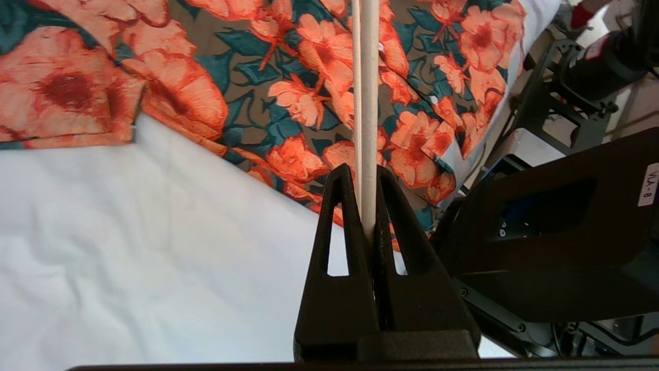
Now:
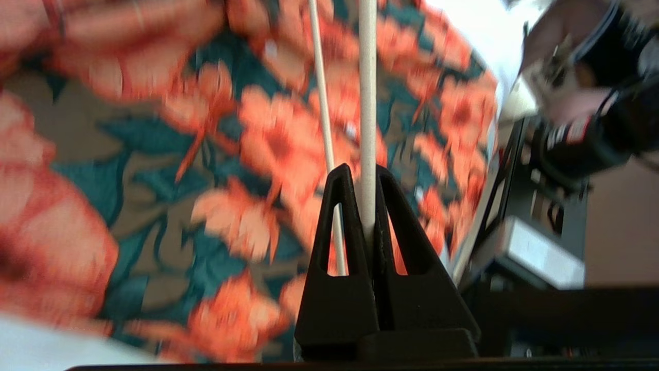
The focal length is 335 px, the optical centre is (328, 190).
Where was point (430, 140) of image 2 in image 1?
[449, 60]
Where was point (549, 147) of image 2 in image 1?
[569, 71]
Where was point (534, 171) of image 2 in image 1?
[553, 93]
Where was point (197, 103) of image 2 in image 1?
[272, 23]
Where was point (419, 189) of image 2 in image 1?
[433, 97]
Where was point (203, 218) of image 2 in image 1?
[275, 97]
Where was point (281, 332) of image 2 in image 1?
[322, 175]
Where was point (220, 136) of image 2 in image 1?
[286, 46]
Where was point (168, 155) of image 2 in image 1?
[254, 56]
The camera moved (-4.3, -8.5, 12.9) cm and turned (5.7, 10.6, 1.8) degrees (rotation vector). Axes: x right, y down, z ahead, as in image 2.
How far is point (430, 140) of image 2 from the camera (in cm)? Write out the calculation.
In image 1: (449, 60)
Lens distortion: small
With the camera's turn undone = (449, 60) rotated by (-5.7, -10.6, -1.8) degrees = (377, 100)
Parallax in x = 377 - 430 = -53 px
Pixels from centre = 377 - 328 = 49 px
Depth = (focal length * move right - pixels from centre * move ahead) / parallax = (335 * (-4.3) - 49 * 12.9) / (-53) = (-1440.5 - 632.1) / (-53) = -2072.6 / (-53) = 39.1 cm
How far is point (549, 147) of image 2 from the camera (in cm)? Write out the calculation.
In image 1: (569, 71)
Lens distortion: small
With the camera's turn undone = (569, 71) rotated by (-5.7, -10.6, -1.8) degrees = (477, 112)
Parallax in x = 477 - 549 = -72 px
Pixels from centre = 477 - 328 = 149 px
Depth = (focal length * move right - pixels from centre * move ahead) / parallax = (335 * (-4.3) - 149 * 12.9) / (-72) = (-1440.5 - 1922.1) / (-72) = -3362.6 / (-72) = 46.7 cm
